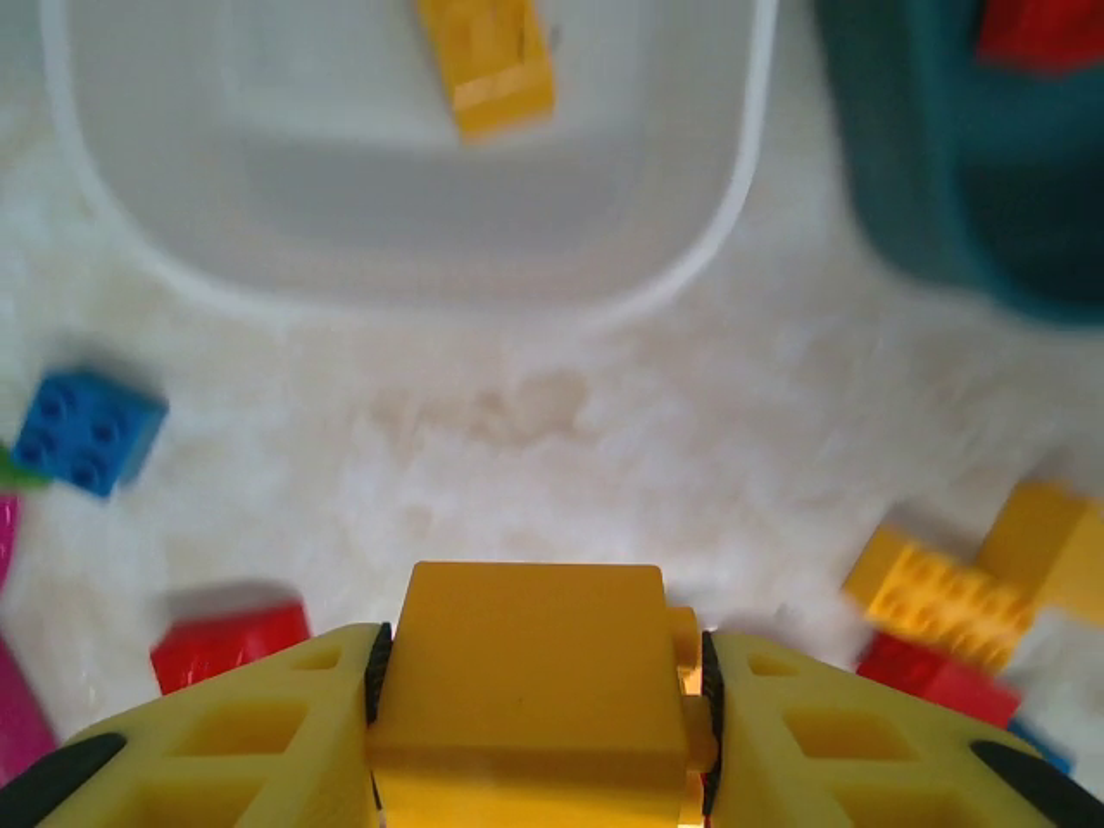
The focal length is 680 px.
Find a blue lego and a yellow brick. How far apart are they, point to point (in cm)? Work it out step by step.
Blue lego: pixel (90, 430), depth: about 20.4 cm
Yellow brick: pixel (1044, 544), depth: about 24.4 cm
Offset across the image: about 32.3 cm
Depth offset = 24.4 - 20.4 = 4.0 cm
Total distance = sqrt(offset across the image^2 + depth offset^2) = sqrt(32.3^2 + 4.0^2) = 32.5 cm
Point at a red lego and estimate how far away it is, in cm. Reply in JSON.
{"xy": [909, 668], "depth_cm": 25.1}
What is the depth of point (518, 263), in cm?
22.6
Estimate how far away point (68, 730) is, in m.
0.246
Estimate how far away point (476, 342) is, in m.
0.233
